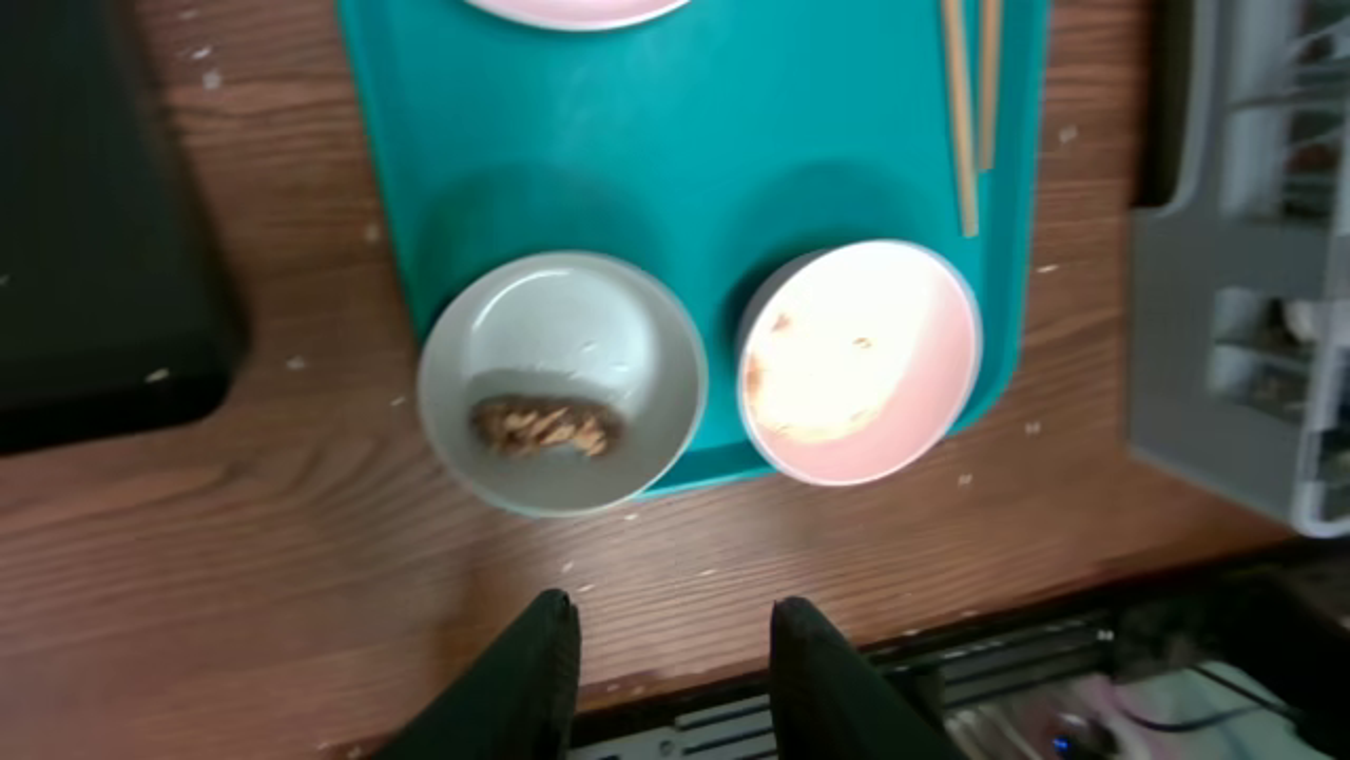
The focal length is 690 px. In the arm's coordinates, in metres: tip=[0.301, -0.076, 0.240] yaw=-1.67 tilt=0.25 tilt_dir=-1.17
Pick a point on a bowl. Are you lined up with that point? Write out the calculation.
Bowl: at (564, 328)
Going straight down, the gripper lands at: (563, 287)
Error right in the picture ~ -0.001 m
Error up in the picture ~ -0.021 m
Picture right, in the arm's axes = (cos(yaw), sin(yaw)) = (cos(-1.67), sin(-1.67)) = (-0.099, -0.995)
Picture up, in the arm's axes = (-sin(yaw), cos(yaw)) = (0.995, -0.099)
Move = error right * picture right + error up * picture up = -0.001 * (-0.099, -0.995) + (-0.021) * (0.995, -0.099) = (-0.021, 0.003) m
Target = tip + move = (0.301, -0.076) + (-0.021, 0.003) = (0.280, -0.073) m
Distance to move = sqrt((-0.021)**2 + 0.003**2) = 0.021 m
Lined up (within 0.02 m)? 0.021 >= 0.02, so no
